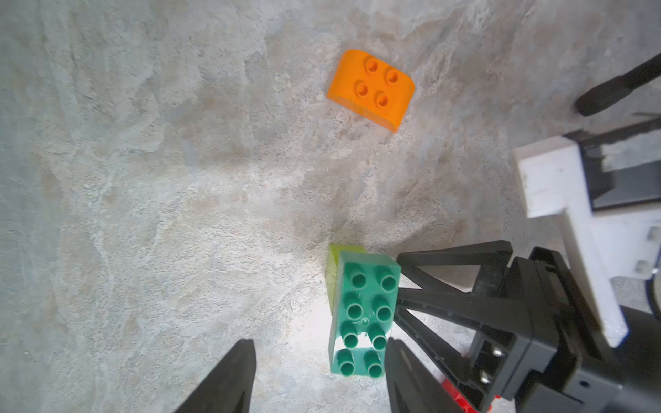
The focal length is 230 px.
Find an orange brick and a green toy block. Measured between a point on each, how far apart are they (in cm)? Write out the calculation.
Orange brick: pixel (373, 89), depth: about 16.1 cm
Green toy block: pixel (368, 273), depth: about 12.5 cm
Gap across the image: about 11.2 cm
Depth gap = 16.1 - 12.5 = 3.6 cm
Straight-line distance = sqrt(gap across the image^2 + depth gap^2) = sqrt(11.2^2 + 3.6^2) = 11.8 cm
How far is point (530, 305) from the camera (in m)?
0.116
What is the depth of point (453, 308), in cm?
12.9
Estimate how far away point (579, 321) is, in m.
0.111
